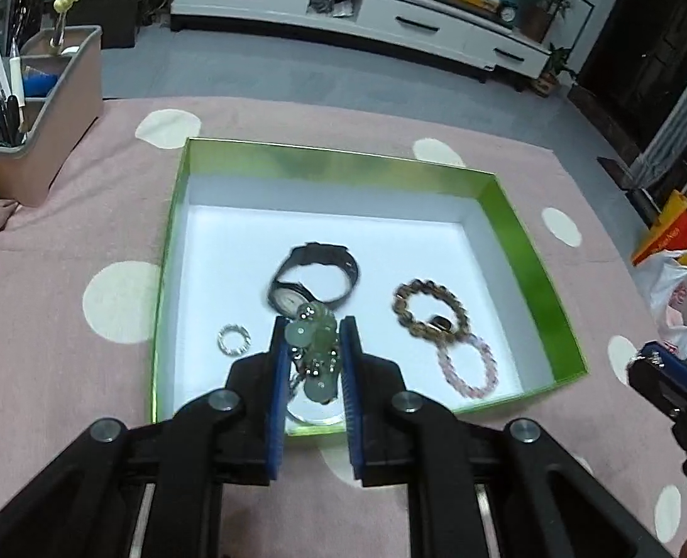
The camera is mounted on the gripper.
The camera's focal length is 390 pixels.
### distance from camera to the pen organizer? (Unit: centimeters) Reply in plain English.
23 centimetres from the camera.

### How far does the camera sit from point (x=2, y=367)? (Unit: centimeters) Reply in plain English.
About 18 centimetres.

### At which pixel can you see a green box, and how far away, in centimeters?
(x=533, y=263), 29 centimetres

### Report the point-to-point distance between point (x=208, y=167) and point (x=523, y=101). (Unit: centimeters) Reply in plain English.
It comes to 227 centimetres.

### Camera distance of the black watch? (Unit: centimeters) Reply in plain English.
31 centimetres.

